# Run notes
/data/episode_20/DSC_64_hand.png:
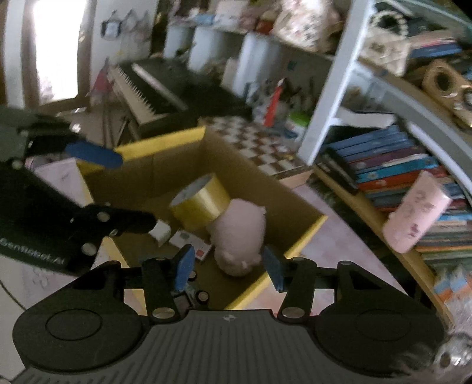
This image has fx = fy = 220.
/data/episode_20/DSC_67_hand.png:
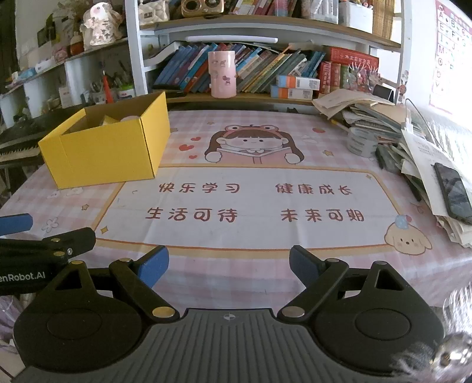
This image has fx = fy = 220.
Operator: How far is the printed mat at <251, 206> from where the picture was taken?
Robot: 32.0 cm.
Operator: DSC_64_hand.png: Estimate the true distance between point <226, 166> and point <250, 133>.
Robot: 24.0 cm.
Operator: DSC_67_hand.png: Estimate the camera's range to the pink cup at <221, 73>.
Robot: 62.0 cm.
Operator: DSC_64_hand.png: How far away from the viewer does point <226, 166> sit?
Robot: 33.7 cm.
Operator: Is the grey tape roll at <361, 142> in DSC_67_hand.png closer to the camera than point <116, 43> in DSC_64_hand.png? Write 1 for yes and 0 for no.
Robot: 1
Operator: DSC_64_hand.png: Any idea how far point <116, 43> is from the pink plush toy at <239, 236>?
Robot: 249.5 cm.
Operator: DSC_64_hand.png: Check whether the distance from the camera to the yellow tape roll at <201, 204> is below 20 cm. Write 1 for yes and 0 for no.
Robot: 0
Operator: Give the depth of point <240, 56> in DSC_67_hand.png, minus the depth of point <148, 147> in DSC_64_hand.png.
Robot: 35.5 cm.
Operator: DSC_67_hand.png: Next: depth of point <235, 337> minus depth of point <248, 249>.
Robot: -21.4 cm.
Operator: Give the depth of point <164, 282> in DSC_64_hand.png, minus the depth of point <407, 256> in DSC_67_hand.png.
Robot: -14.9 cm.
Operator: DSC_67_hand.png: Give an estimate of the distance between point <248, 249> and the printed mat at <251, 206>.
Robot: 7.8 cm.
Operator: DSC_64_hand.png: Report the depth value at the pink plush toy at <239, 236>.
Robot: 26.9 cm.
